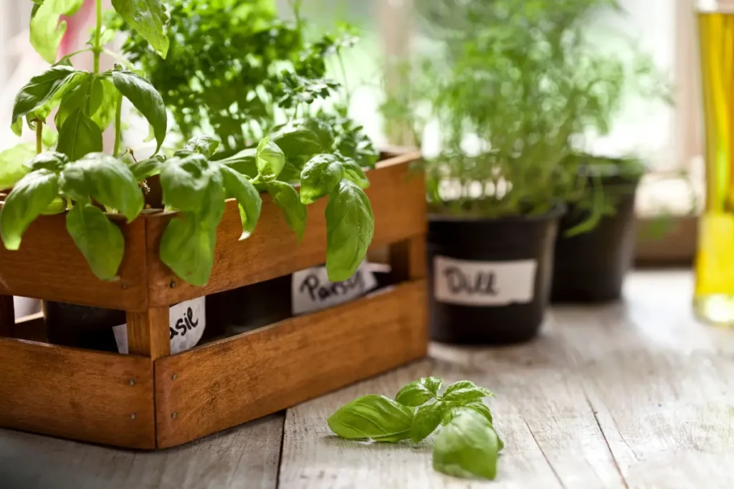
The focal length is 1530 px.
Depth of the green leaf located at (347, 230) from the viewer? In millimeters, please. I'd say 964 millimeters.
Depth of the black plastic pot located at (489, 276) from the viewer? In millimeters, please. I'd say 1213 millimeters.
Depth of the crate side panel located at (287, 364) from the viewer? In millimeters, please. I'd say 1057 millimeters.
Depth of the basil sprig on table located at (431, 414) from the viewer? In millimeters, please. I'd say 981 millimeters.
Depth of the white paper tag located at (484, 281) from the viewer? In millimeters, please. I'd say 1214 millimeters.
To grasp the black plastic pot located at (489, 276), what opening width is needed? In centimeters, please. It's about 11.4 centimeters across.
